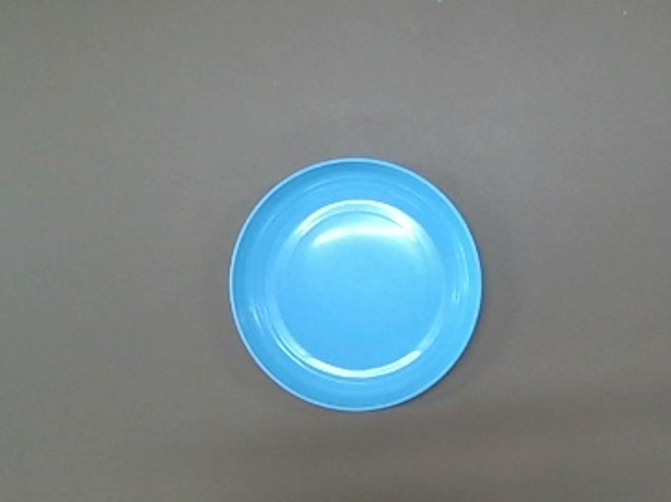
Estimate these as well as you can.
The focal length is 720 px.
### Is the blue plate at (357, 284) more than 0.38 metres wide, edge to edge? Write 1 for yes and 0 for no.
0

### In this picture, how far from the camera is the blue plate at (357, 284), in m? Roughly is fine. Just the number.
0.58

